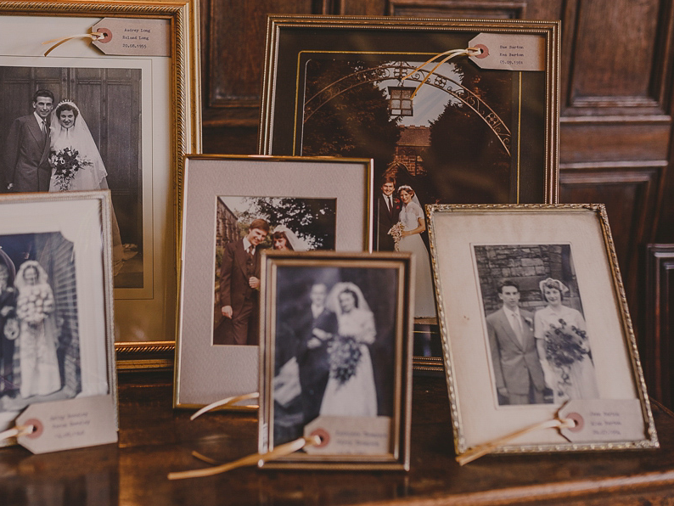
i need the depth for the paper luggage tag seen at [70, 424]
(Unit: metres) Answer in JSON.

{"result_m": 0.650}

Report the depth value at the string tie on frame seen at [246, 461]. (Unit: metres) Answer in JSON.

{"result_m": 0.613}

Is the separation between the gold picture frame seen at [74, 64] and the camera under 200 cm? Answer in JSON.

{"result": true}

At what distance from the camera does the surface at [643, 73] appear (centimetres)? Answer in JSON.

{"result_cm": 104.7}

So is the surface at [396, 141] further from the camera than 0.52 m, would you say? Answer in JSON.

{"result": true}

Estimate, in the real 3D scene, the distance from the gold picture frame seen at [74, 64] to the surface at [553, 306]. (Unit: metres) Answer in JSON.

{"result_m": 0.496}

